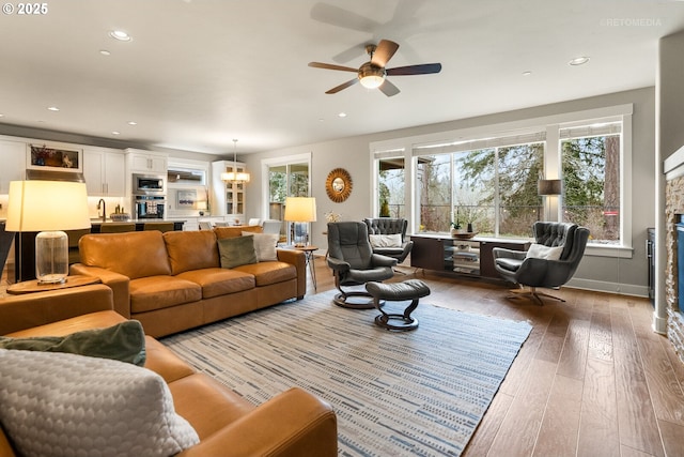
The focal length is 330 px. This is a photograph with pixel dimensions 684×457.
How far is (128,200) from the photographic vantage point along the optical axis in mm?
7180

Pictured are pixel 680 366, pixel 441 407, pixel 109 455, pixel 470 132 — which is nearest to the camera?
pixel 109 455

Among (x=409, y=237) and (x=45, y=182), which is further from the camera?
(x=409, y=237)

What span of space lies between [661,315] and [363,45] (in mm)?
3741

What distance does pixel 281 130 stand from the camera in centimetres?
635

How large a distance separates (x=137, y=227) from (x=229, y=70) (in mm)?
3114

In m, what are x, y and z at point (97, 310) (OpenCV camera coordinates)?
(-1.56, 0.52, 2.09)

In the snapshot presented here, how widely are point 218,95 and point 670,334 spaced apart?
18.0 feet

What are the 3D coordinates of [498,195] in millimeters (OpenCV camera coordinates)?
(2573, -544, 5379)

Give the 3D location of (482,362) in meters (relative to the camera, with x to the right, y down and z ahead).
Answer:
(1.07, 1.01, 2.49)

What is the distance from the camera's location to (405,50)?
3219 mm

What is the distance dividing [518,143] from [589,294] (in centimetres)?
239

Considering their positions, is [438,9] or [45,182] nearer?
[45,182]

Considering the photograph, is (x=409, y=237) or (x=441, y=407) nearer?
(x=441, y=407)

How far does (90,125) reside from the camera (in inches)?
235

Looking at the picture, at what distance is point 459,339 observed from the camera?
2.89m

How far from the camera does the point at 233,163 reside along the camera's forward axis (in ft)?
29.3

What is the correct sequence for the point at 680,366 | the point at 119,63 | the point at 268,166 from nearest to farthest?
the point at 680,366 < the point at 119,63 < the point at 268,166

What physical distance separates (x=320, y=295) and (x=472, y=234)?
103 inches

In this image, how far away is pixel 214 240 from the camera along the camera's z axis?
3832 millimetres

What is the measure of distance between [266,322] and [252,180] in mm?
6490

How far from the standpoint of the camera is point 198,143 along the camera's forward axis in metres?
7.68

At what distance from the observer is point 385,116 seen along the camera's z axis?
5.42 meters
